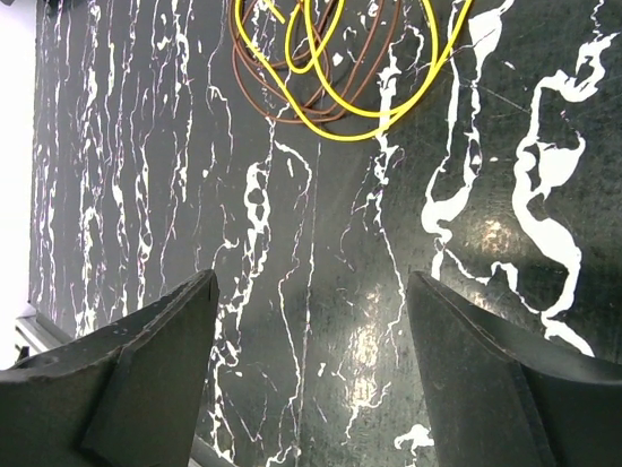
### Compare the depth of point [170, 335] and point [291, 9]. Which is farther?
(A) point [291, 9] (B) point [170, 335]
(A)

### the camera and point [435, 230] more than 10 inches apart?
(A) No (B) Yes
(A)

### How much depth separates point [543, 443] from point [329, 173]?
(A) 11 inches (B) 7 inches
(B)

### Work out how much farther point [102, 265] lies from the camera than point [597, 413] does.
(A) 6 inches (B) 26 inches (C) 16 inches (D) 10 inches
(C)

